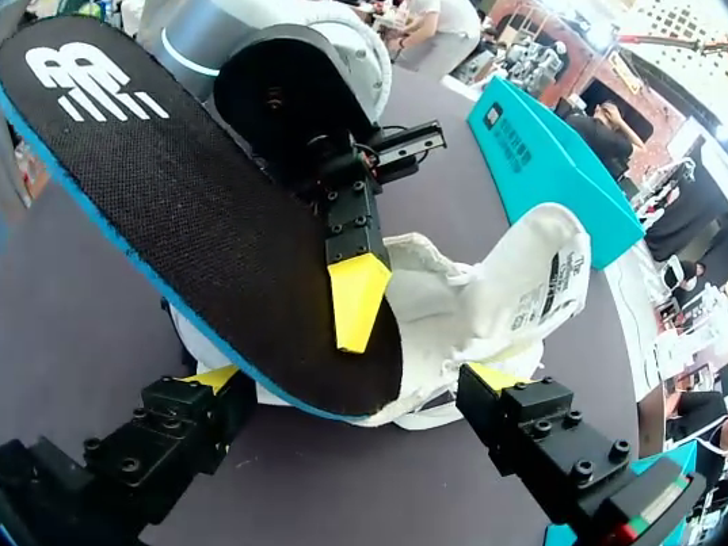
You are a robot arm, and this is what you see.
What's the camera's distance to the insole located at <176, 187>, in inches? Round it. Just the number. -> 2
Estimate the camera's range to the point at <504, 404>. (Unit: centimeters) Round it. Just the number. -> 7
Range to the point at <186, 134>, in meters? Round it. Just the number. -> 0.06
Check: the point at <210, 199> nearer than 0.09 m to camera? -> Yep
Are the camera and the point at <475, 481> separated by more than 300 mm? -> Nope
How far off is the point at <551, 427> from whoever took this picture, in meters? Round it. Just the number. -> 0.06
